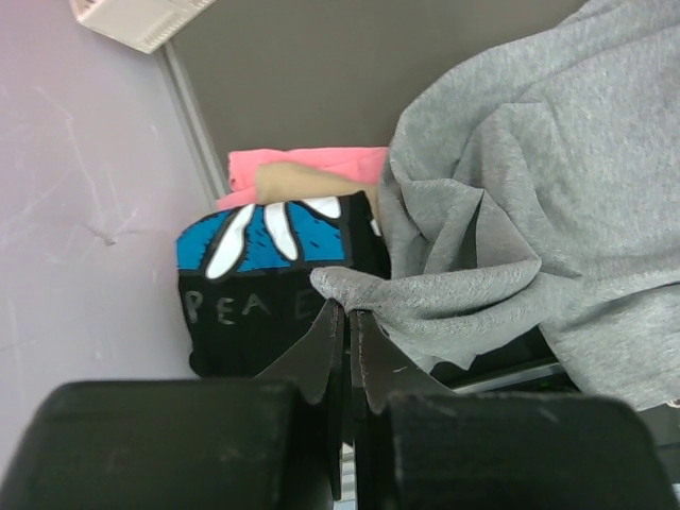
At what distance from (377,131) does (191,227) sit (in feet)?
0.664

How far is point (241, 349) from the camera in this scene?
1.265ft

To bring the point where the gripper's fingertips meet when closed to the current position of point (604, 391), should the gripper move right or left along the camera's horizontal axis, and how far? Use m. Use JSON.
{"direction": "right", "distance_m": 0.020}

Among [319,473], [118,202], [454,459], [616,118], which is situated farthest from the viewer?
[118,202]

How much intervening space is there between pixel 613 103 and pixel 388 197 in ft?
0.637

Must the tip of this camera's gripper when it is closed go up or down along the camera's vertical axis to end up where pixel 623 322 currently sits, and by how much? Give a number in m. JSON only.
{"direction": "down", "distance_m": 0.034}

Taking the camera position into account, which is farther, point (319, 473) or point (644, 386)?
point (644, 386)

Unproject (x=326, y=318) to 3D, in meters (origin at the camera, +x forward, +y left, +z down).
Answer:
(0.120, 0.005, 0.018)

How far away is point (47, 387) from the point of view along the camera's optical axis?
12.32 inches

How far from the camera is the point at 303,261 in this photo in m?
0.352

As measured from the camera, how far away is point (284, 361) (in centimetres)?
8.9

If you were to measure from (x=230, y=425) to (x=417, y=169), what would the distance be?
0.326 m

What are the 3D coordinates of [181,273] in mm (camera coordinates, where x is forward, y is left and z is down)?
(382, 152, 17)

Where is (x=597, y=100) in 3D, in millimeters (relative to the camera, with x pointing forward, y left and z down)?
(331, -203, -125)

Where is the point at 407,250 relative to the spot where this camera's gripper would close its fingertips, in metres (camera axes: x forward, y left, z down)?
(0.168, -0.046, -0.023)

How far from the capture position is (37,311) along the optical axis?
32.6 centimetres

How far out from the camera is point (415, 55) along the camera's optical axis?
0.384m

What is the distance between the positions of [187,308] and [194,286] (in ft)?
0.073

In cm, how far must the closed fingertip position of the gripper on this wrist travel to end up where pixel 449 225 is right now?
16.0

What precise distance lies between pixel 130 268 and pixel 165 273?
0.042 metres

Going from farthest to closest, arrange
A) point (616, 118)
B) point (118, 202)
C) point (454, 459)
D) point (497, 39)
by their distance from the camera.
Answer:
point (118, 202) → point (497, 39) → point (616, 118) → point (454, 459)

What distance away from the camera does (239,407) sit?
0.109 ft

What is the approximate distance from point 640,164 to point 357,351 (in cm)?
33.7

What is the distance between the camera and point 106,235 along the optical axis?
405 mm

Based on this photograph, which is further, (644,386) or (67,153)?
(67,153)

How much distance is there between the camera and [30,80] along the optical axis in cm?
38.9

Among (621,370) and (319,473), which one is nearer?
(319,473)
